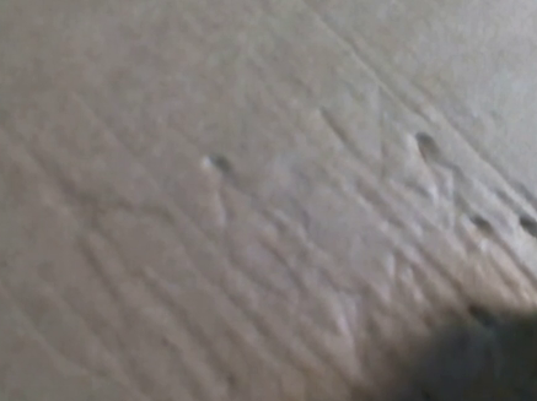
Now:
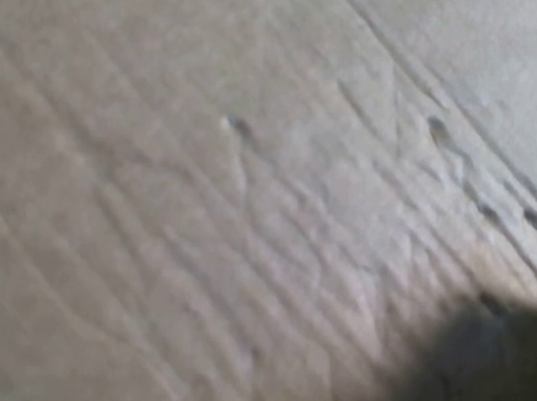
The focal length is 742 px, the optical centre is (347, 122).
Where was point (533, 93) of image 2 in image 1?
[526, 102]
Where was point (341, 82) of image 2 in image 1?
[324, 109]
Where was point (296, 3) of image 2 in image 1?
[279, 36]
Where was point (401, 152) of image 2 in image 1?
[386, 172]
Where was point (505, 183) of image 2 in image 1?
[499, 192]
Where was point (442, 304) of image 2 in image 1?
[428, 319]
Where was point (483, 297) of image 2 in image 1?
[472, 308]
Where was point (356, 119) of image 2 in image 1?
[342, 142]
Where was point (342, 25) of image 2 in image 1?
[325, 53]
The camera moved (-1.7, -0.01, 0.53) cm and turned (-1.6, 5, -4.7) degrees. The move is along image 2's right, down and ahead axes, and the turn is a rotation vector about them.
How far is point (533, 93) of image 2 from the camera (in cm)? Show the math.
Match in image 1: (526, 102)
Lens distortion: small
Corrected for the turn = (526, 102) rotated by (1.6, -5, 4.7) degrees = (461, 94)
Parallax in x = 461 - 533 = -72 px
Pixels from centre = 461 - 347 = 114 px
Depth = (focal length × move right - pixels from centre × move ahead) / parallax = (742 × (-1.7) - 114 × 0.53) / (-72) = (-1261.4 - 60.42) / (-72) = -1321.82 / (-72) = 18.4 cm
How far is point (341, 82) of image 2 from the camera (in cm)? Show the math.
Match in image 1: (324, 109)
Lens distortion: small
Corrected for the turn = (324, 109) rotated by (1.6, -5, 4.7) degrees = (261, 84)
Parallax in x = 261 - 341 = -80 px
Pixels from centre = 261 - 347 = -86 px
Depth = (focal length × move right - pixels from centre × move ahead) / parallax = (742 × (-1.7) - (-86) × 0.53) / (-80) = (-1261.4 - (-45.58)) / (-80) = -1215.82 / (-80) = 15.2 cm
